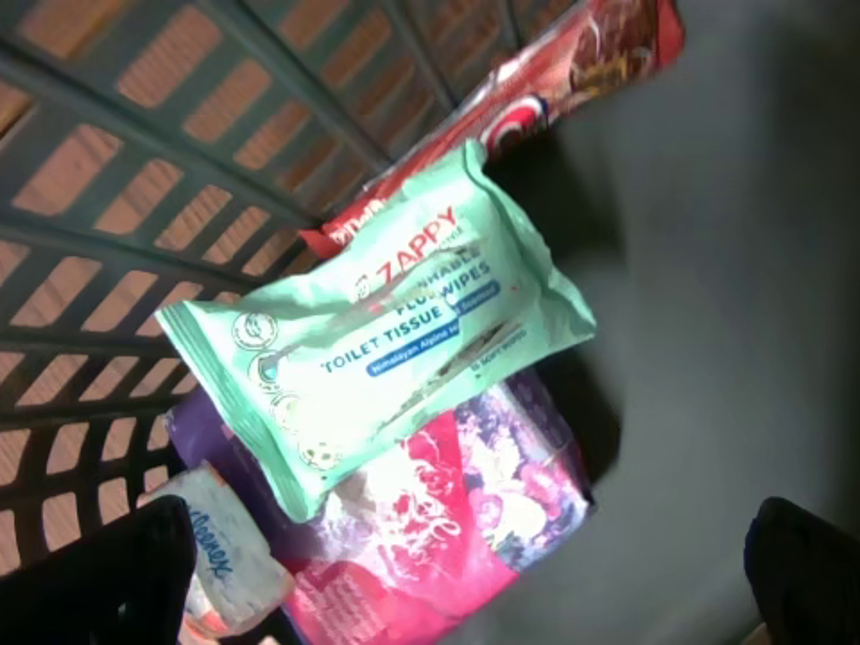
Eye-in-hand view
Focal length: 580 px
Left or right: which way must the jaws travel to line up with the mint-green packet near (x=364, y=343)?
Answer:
left
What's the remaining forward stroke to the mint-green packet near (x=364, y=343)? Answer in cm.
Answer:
about 9.4 centimetres
